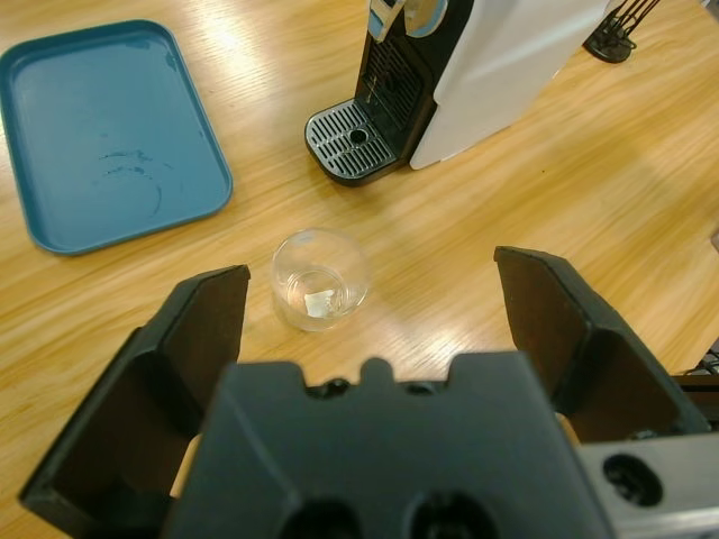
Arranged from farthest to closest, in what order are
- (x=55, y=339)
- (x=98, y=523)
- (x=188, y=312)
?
(x=55, y=339) > (x=188, y=312) > (x=98, y=523)

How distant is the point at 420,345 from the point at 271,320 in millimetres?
146

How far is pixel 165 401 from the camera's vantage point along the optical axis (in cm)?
8.0

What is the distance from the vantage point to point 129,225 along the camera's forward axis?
11.72 inches

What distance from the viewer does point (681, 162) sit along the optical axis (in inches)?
19.29

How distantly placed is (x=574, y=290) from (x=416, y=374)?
0.25m

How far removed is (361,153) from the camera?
1.127 feet

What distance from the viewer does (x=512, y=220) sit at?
39.4cm

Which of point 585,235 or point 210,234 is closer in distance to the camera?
point 210,234

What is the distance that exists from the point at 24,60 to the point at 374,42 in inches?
13.72

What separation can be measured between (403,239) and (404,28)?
179 mm

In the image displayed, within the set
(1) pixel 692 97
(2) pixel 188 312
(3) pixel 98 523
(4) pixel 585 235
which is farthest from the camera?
(1) pixel 692 97

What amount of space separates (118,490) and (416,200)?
1.164 ft

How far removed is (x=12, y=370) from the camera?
0.25 meters

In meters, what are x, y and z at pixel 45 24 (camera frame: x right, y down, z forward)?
(-0.340, -0.282, 0.328)

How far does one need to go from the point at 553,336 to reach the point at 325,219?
28.5cm

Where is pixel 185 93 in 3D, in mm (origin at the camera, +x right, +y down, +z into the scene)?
(-187, -203, 341)

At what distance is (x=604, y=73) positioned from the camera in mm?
503

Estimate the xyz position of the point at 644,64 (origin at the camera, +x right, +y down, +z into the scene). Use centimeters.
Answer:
(45.9, -37.5, 53.4)

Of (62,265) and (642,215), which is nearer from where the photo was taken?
(62,265)

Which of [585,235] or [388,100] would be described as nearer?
[388,100]

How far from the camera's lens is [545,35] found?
0.27 meters

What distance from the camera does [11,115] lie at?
0.29 meters
